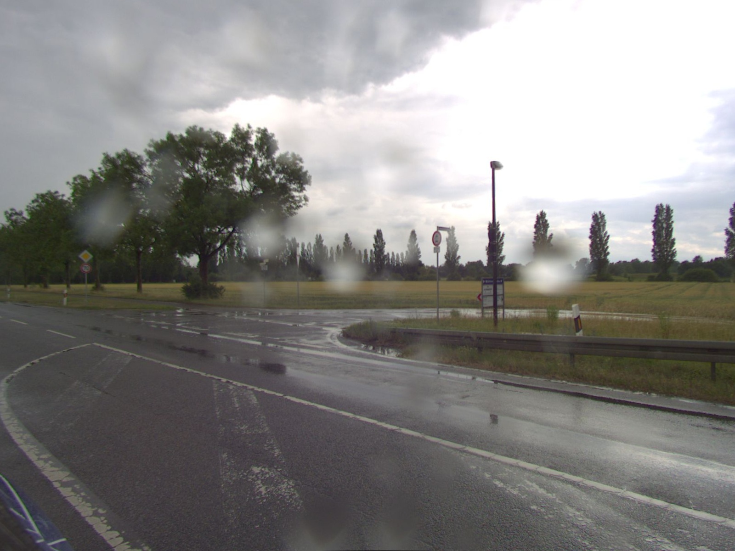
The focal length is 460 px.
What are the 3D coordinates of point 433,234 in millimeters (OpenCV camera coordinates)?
(2564, -1528, 17637)

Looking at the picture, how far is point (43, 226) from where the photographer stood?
5483cm

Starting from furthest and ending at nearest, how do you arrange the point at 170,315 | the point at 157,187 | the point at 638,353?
the point at 157,187
the point at 170,315
the point at 638,353

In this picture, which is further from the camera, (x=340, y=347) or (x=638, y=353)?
(x=340, y=347)

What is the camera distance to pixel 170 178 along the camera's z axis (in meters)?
30.5

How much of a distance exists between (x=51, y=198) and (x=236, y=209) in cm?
3666

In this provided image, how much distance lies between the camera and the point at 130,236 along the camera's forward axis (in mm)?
44577

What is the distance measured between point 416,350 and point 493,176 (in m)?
5.73

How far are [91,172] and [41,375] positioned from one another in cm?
4222

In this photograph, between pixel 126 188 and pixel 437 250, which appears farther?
pixel 126 188

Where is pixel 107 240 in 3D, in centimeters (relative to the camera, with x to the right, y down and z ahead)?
(-2251, -297, 4051)

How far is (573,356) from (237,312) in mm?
18999

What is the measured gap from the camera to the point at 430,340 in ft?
34.5

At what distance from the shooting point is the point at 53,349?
10396 millimetres

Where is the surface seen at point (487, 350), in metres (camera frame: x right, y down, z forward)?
(2.41, 1.47, 9.13)

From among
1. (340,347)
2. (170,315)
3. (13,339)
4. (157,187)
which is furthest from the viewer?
(157,187)

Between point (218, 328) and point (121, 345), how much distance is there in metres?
4.95

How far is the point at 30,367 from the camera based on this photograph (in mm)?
8182

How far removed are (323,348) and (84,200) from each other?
41.2 m

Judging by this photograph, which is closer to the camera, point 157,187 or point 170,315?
point 170,315

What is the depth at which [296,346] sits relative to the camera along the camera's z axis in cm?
1080

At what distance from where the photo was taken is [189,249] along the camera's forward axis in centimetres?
3358

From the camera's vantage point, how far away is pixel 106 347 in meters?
10.7
